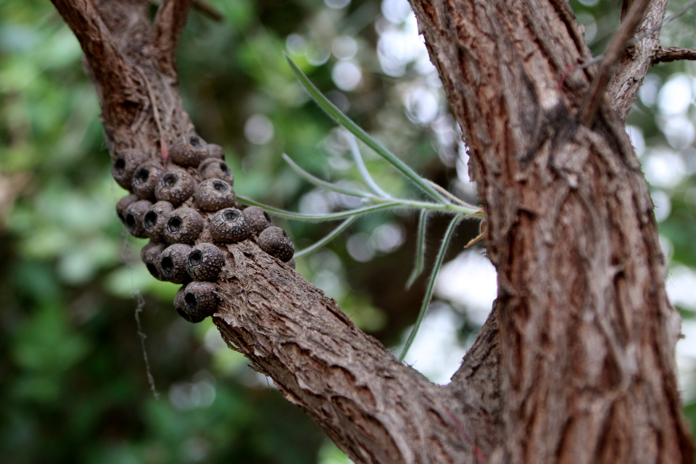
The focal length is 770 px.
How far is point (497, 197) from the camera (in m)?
0.125
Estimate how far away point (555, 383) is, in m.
0.117
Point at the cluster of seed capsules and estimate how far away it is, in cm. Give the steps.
Position in the image: (190, 220)
Opposite edges: (136, 150), (216, 308)
Apparent size = √((216 − 136)² + (308 − 150)²) = 177 px
Physical size ≈ 3.6 cm
Depth = focal length × physical size / apparent size = 770 × 3.6 / 177 = 15.7 cm
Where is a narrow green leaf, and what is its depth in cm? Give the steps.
Position in the image: (320, 217)
Opposite edges: (237, 198), (402, 205)
Apparent size = √((402 − 237)² + (205 − 198)²) = 165 px
Physical size ≈ 3.7 cm
Depth = focal length × physical size / apparent size = 770 × 3.7 / 165 = 17.3 cm
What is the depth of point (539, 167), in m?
0.122
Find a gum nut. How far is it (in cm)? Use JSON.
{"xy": [214, 195], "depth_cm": 15.8}
